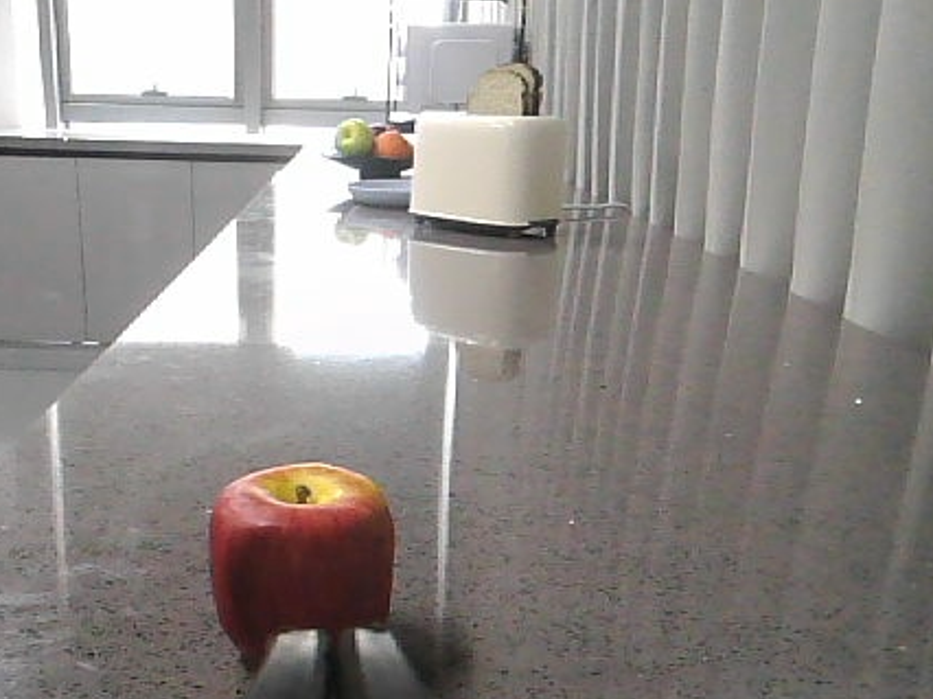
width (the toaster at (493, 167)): 14.9 cm
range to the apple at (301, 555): 37.9 cm
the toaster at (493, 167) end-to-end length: 22.2 cm
